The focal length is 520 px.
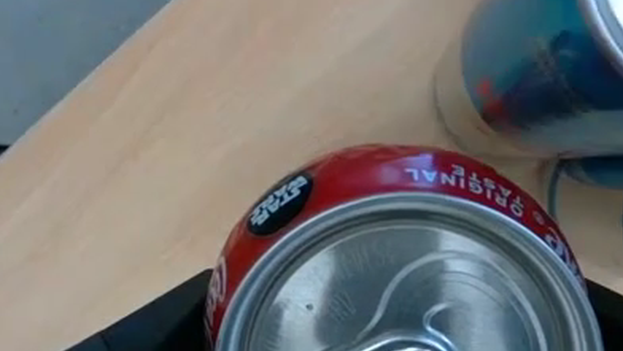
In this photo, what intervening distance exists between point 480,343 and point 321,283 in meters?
0.024

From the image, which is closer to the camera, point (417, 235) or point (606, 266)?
point (417, 235)

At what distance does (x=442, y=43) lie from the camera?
195mm

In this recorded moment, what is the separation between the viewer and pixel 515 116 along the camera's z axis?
0.386 feet

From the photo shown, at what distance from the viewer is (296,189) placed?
0.080m

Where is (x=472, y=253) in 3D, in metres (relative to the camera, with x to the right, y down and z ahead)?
(0.023, 0.011, 0.071)

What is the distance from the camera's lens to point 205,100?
0.673 ft

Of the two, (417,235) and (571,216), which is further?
(571,216)

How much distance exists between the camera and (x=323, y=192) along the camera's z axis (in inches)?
3.00

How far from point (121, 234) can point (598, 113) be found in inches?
7.14

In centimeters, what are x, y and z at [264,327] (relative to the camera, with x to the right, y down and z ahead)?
(-0.7, 2.2, 7.3)

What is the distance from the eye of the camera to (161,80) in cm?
20.7

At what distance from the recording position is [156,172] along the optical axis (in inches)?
8.18

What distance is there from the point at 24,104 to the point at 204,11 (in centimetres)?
118.3

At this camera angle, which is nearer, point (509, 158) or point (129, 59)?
point (509, 158)

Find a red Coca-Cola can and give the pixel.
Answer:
(401, 326)

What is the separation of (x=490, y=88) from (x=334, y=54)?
87mm

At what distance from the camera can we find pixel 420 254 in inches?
2.83
